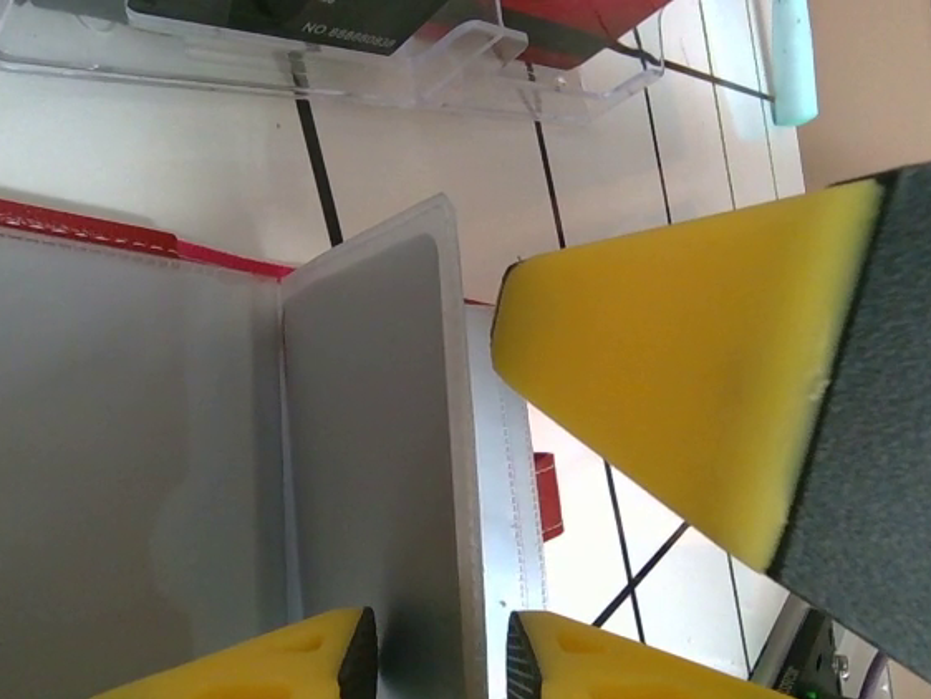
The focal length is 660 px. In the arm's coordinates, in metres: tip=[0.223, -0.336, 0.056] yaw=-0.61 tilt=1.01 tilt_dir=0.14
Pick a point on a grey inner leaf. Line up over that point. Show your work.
Grey inner leaf: pixel (388, 499)
Where the gripper would land: (442, 640)
Gap right in the picture: about -0.004 m
Gap up in the picture: about 0.020 m
Picture right, in the arm's axes = (cos(yaw), sin(yaw)) = (cos(-0.61), sin(-0.61)) = (0.820, -0.573)
Picture up, in the arm's axes = (-sin(yaw), cos(yaw)) = (0.573, 0.820)
Move = gap right * picture right + gap up * picture up = -0.004 * (0.820, -0.573) + 0.020 * (0.573, 0.820) = (0.008, 0.019) m
Target = tip + move = (0.223, -0.336) + (0.008, 0.019) = (0.231, -0.317) m
Distance to move = sqrt(0.008^2 + 0.019^2) = 0.021 m
Lined up already (within 0.02 m)? 0.021 >= 0.02, so no
